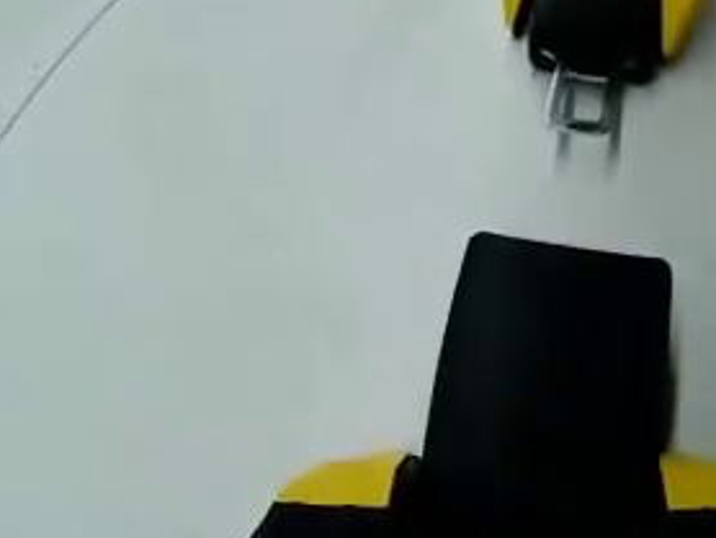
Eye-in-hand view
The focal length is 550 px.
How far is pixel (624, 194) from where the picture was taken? Somewhere near 6.1in.
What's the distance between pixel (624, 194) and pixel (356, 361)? 3.8in
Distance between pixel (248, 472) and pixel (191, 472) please About 0.7in.
